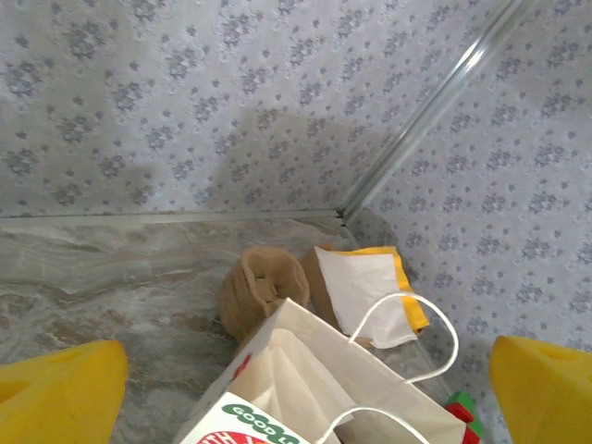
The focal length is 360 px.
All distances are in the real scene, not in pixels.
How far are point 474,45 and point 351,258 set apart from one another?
0.50m

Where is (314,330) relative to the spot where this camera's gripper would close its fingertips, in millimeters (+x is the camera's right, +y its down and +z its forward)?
(13, 71, 262)

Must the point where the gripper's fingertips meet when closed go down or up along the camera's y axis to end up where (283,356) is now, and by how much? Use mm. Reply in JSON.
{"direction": "down", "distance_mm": 85}

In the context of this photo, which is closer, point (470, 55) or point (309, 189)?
point (470, 55)

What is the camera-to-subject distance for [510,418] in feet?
0.28

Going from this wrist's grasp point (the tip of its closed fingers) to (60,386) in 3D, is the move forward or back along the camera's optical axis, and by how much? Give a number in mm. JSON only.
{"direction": "back", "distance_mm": 23}

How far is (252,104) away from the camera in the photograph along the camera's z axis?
23.82 inches

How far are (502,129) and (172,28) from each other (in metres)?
0.61

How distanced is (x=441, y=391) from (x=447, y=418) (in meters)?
0.45

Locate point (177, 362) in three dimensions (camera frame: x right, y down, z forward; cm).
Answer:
(-17.8, 20.1, 51.9)

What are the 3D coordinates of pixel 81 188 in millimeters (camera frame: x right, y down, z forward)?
(-352, -55, 579)

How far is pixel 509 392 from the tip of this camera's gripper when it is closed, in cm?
4.9

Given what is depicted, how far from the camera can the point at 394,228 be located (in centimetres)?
91.5

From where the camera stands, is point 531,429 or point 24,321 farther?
point 24,321

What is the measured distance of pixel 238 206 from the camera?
80.3cm

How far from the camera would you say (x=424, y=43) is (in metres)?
0.67

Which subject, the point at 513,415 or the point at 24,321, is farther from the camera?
the point at 24,321

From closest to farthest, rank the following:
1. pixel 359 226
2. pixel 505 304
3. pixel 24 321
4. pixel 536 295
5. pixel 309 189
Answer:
pixel 24 321 < pixel 536 295 < pixel 505 304 < pixel 309 189 < pixel 359 226

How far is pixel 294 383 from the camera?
12.39 inches

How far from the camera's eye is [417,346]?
0.80 m

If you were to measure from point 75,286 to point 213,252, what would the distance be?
0.23 metres

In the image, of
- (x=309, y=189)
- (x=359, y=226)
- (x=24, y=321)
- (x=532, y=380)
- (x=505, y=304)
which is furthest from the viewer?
(x=359, y=226)

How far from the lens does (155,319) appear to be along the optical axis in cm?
54.6

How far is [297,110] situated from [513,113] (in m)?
0.42

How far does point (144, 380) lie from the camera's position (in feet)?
1.59

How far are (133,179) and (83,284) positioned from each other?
0.19m

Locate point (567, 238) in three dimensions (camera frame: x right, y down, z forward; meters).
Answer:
(0.471, 0.028, 0.633)
